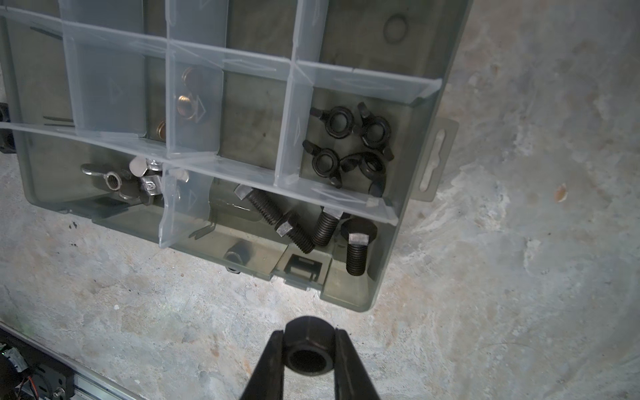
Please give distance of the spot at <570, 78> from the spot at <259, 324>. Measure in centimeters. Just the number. 29.7
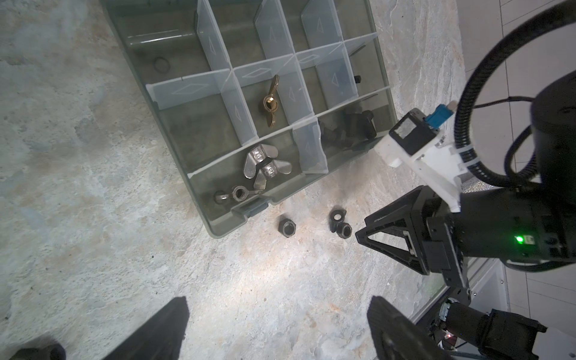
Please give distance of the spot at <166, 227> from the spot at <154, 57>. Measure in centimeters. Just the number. 16.4
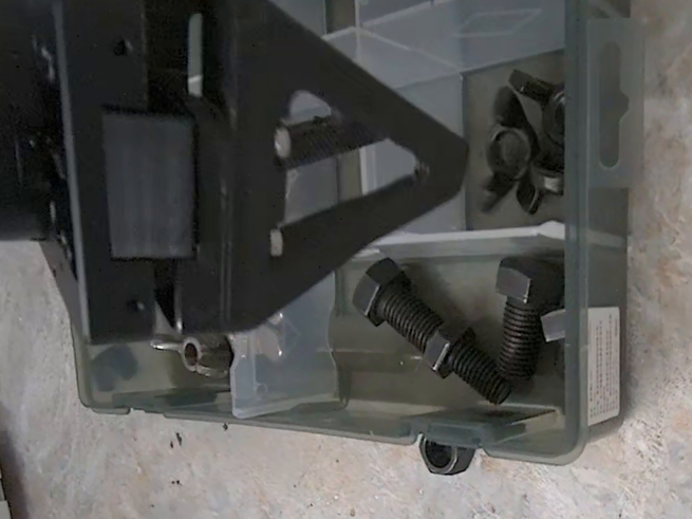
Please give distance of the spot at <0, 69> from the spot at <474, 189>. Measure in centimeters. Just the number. 16.1
